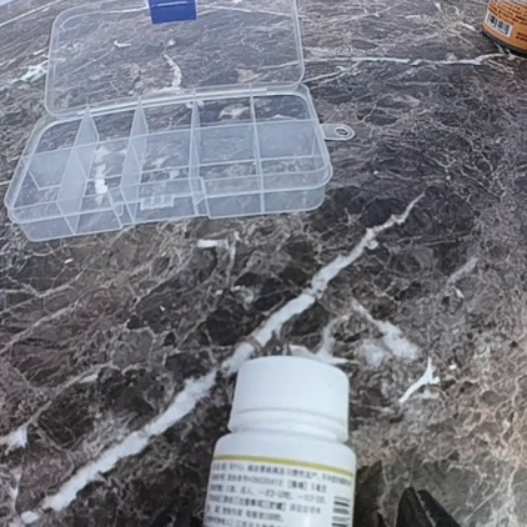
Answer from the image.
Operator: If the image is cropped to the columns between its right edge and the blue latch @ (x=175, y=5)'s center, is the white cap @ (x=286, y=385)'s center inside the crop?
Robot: yes
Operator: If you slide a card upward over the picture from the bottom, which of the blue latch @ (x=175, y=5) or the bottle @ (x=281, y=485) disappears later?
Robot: the blue latch
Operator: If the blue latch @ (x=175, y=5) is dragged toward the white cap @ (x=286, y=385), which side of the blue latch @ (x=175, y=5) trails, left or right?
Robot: left
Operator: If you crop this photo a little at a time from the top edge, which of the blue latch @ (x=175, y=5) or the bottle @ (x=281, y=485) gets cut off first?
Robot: the blue latch
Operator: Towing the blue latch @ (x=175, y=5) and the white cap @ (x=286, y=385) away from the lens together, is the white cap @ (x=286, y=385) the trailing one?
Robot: yes
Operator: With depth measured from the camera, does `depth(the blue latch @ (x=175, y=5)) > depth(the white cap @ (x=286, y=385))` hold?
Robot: yes
